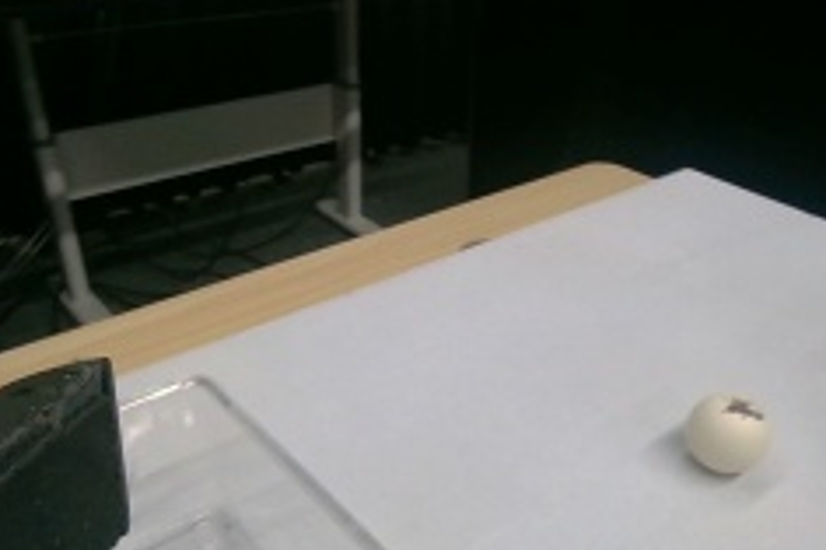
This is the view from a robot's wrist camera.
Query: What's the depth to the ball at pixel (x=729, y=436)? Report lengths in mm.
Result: roughly 365 mm
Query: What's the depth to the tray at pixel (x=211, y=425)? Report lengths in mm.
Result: roughly 326 mm
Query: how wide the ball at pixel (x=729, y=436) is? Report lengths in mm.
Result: roughly 41 mm
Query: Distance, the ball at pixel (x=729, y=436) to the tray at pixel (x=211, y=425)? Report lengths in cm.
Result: roughly 24.1 cm
